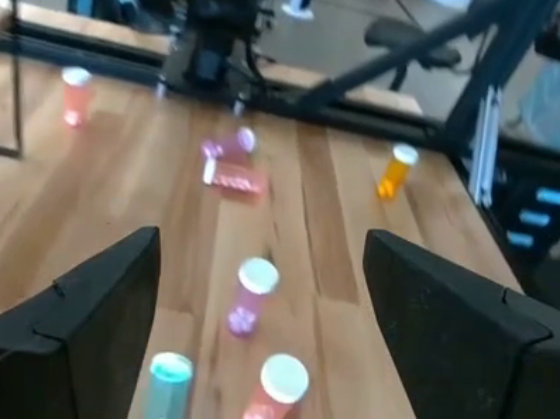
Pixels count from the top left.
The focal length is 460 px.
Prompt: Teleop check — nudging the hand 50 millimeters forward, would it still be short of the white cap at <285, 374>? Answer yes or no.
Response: yes

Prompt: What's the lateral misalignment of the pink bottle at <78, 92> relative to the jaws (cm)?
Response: 17.4 centimeters left, approximately.

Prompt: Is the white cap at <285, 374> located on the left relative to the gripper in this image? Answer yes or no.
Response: no

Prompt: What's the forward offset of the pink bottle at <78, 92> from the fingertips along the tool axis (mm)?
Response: 392 millimeters ahead.

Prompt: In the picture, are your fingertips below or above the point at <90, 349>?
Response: The fingertips appear above the point at <90, 349> in the picture.

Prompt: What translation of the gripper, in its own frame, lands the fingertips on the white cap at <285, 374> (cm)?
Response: Move the gripper 2.1 centimeters right, 14.2 centimeters down and 10.8 centimeters forward.

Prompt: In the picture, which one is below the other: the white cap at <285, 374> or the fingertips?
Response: The white cap at <285, 374> appears below the fingertips in the picture.

